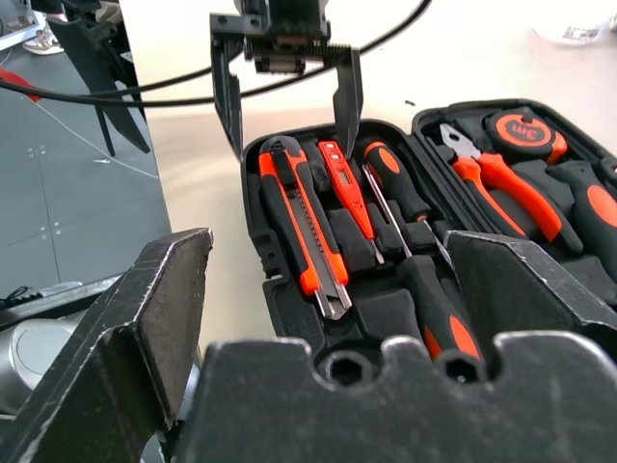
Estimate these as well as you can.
[request] Estimate the true distance between pixel (584, 19) and pixel (410, 141). Answer in centimeters. Format: JSON
[reply] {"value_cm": 34.8}
[request] Estimate the true distance between pixel (581, 206) and pixel (174, 147). Answer in centimeters. Format: JSON
[reply] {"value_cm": 32.4}
[request] Estimate the true distance between pixel (43, 213) and pixel (151, 27). Answer in centimeters. Format: JSON
[reply] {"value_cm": 95.5}
[request] which is deeper pixel (151, 27) or pixel (252, 27)
Format: JSON
[reply] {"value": "pixel (151, 27)"}
[request] What is the distance between the camera and pixel (584, 19) (centimeters)? Format: JSON
[reply] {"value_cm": 46.0}
[request] quick check: pixel (174, 147) or pixel (581, 206) closer to cam? Format: JSON
[reply] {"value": "pixel (581, 206)"}
[request] Compute the depth of pixel (410, 141) in camera coordinates. Answer in centimeters. Format: JSON
[reply] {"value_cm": 30.4}
